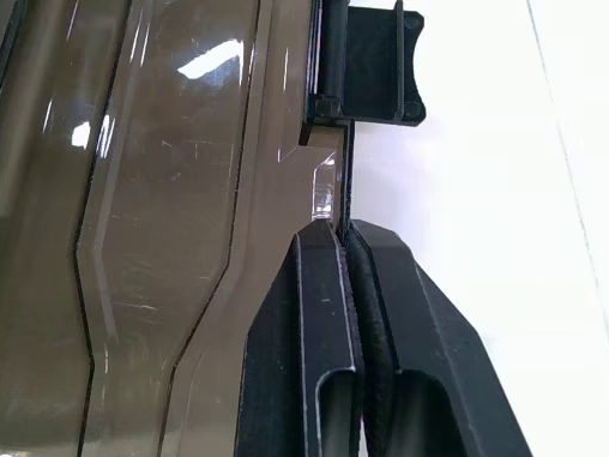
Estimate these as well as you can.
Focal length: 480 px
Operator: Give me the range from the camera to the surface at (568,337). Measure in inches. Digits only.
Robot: 8.3
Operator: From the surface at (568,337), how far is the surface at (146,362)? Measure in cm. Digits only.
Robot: 18.0
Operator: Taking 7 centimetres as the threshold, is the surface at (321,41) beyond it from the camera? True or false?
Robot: True
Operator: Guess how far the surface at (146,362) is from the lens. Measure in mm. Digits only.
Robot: 111
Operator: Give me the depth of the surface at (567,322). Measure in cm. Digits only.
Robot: 21.2
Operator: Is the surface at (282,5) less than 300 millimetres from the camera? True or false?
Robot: True
